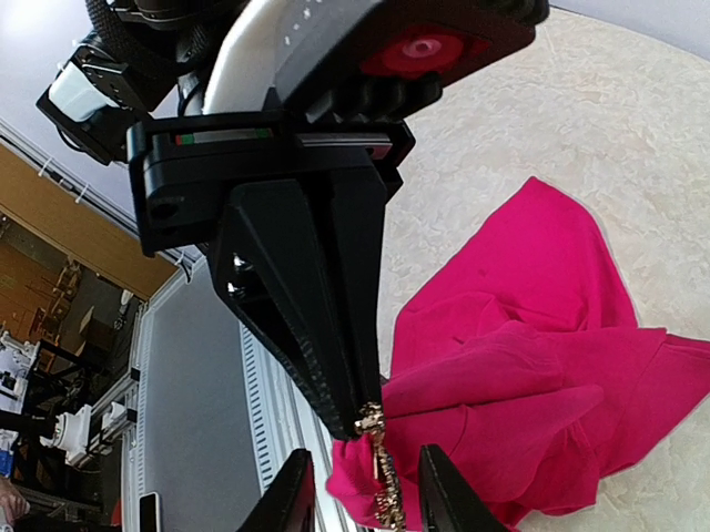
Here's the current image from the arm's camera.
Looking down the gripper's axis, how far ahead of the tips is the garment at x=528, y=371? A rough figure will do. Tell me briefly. Looks like 58 mm.
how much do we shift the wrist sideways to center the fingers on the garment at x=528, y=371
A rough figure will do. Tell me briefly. Roughly 77 mm right for the garment at x=528, y=371.
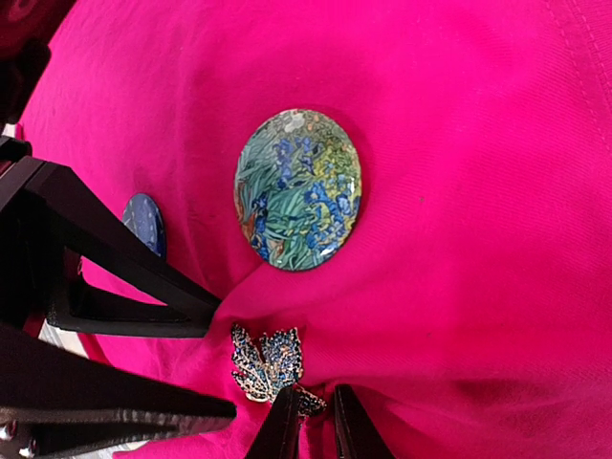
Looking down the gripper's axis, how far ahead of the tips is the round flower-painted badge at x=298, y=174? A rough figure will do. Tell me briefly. Looks like 22 mm.
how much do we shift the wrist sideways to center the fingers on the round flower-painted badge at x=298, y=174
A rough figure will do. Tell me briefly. Roughly 4 mm left for the round flower-painted badge at x=298, y=174.
